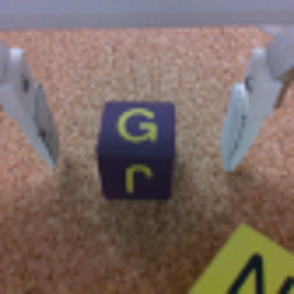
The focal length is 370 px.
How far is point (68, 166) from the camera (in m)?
0.190
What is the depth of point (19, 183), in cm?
18.2
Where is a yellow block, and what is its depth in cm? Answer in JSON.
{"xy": [260, 264], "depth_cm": 11.5}
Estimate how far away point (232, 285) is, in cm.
11.1
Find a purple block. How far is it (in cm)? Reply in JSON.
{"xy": [148, 152], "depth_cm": 14.5}
